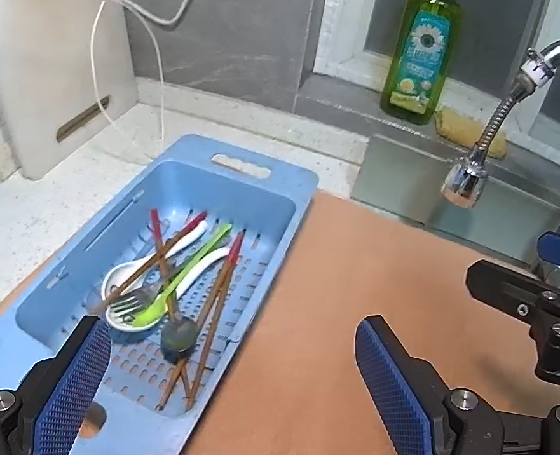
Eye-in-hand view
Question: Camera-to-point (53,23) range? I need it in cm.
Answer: 41.9

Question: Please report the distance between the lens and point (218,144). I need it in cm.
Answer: 47.3

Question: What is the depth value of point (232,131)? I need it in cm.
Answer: 64.6

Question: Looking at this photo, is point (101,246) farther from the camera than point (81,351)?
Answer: yes

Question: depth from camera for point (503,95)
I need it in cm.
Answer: 61.0

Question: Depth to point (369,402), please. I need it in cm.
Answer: 31.8

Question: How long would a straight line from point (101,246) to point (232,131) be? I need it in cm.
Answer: 35.1

